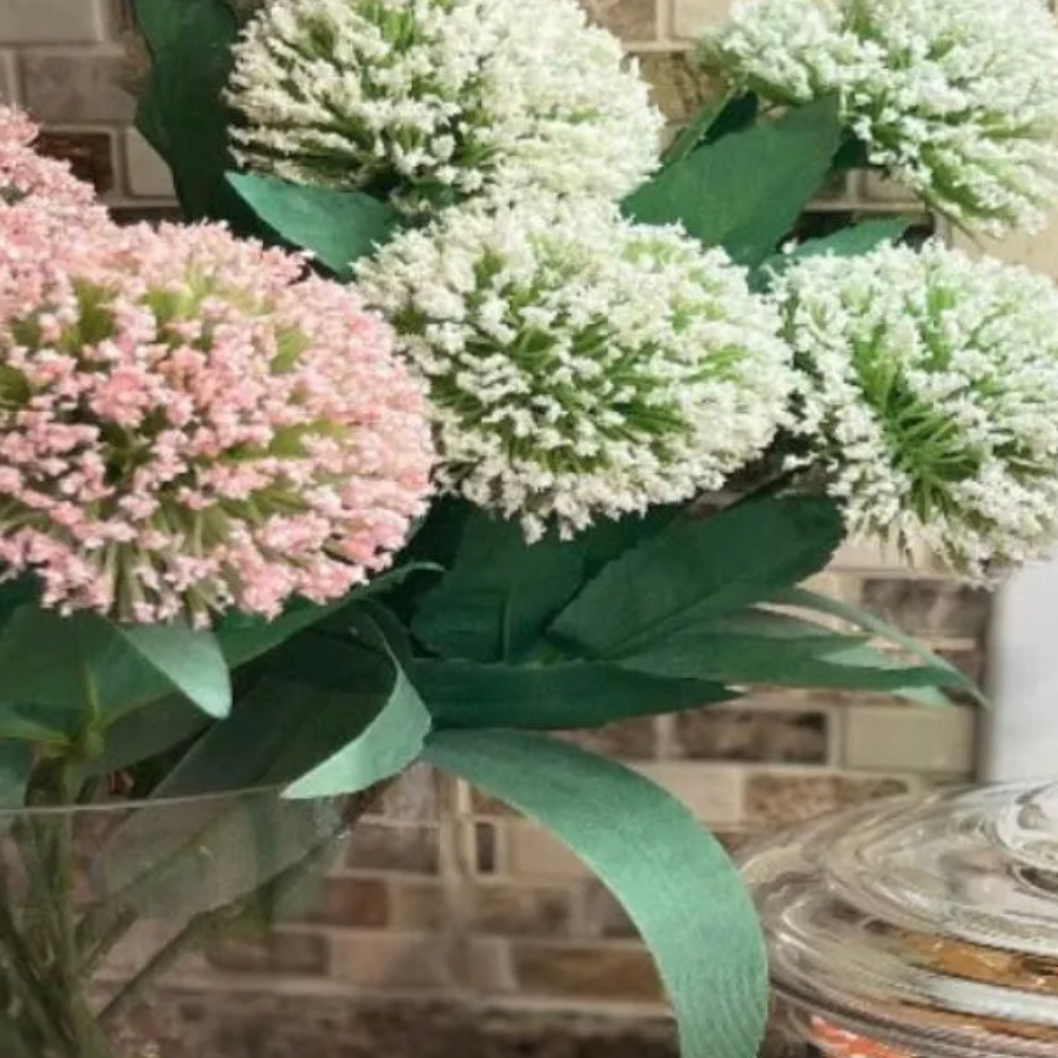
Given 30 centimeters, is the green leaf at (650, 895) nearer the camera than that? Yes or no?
no
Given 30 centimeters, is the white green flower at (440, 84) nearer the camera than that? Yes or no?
no
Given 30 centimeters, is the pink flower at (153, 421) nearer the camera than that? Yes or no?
no
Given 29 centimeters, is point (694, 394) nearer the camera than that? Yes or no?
no
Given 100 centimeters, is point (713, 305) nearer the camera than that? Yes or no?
yes
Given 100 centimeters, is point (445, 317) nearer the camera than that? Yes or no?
yes
